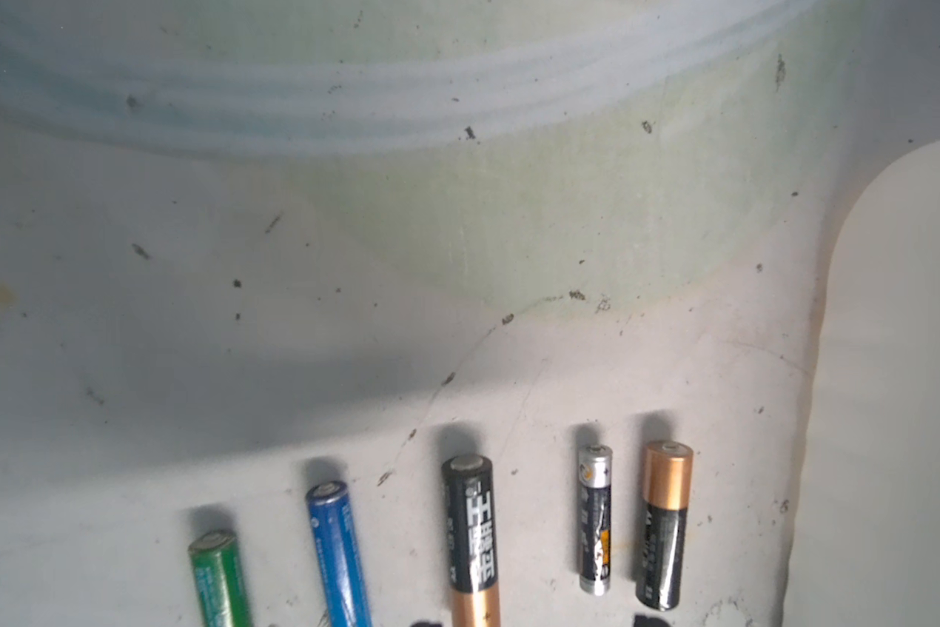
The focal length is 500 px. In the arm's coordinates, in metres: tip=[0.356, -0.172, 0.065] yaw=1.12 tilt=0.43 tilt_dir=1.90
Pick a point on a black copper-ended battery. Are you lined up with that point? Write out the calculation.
Black copper-ended battery: at (466, 472)
Spot straight below the gripper: (492, 517)
Error right in the image ~ -0.007 m
Error up in the image ~ 0.012 m
Image right, in the arm's axes = (cos(yaw), sin(yaw)) = (cos(1.12), sin(1.12)) = (0.436, 0.900)
Image up, in the arm's axes = (-sin(yaw), cos(yaw)) = (-0.900, 0.436)
Move = error right * image right + error up * image up = -0.007 * (0.436, 0.900) + 0.012 * (-0.900, 0.436) = (-0.014, -0.001) m
Goal = tip + move = (0.356, -0.172) + (-0.014, -0.001) = (0.342, -0.173) m
Length of the move = sqrt((-0.014)**2 + (-0.001)**2) = 0.014 m
Lined up (within 0.02 m)? 0.014 < 0.02, so yes
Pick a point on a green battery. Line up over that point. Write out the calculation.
Green battery: at (215, 559)
Spot straight below the gripper: (492, 517)
Error right in the image ~ -0.068 m
Error up in the image ~ -0.003 m
Image right, in the arm's axes = (cos(yaw), sin(yaw)) = (cos(1.12), sin(1.12)) = (0.436, 0.900)
Image up, in the arm's axes = (-sin(yaw), cos(yaw)) = (-0.900, 0.436)
Move = error right * image right + error up * image up = -0.068 * (0.436, 0.900) + (-0.003) * (-0.900, 0.436) = (-0.027, -0.063) m
Goal = tip + move = (0.356, -0.172) + (-0.027, -0.063) = (0.329, -0.235) m
Length of the move = sqrt((-0.027)**2 + (-0.063)**2) = 0.069 m
Lined up before moving (within 0.02 m)? 0.069 >= 0.02, so no
